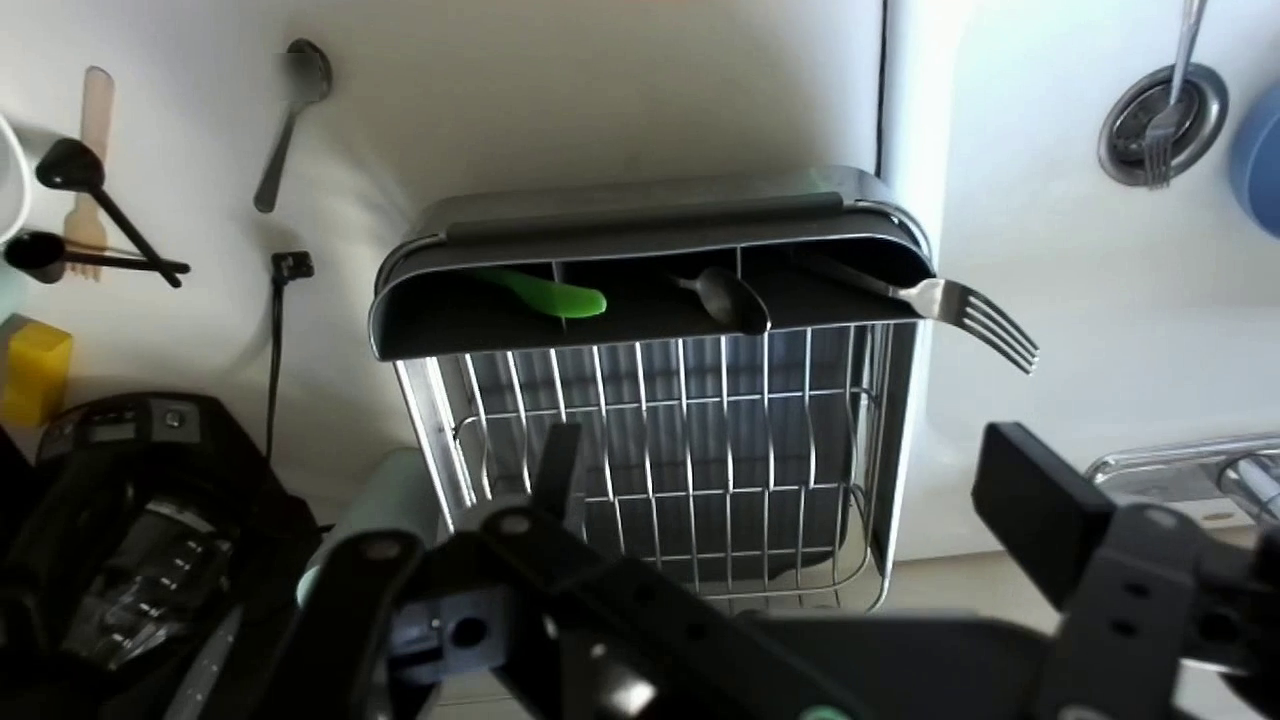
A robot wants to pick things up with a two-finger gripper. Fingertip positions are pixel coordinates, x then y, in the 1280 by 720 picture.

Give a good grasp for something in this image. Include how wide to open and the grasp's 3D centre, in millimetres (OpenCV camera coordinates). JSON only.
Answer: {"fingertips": [[264, 258], [336, 256]], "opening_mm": 52, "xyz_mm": [-245, -76, 523]}

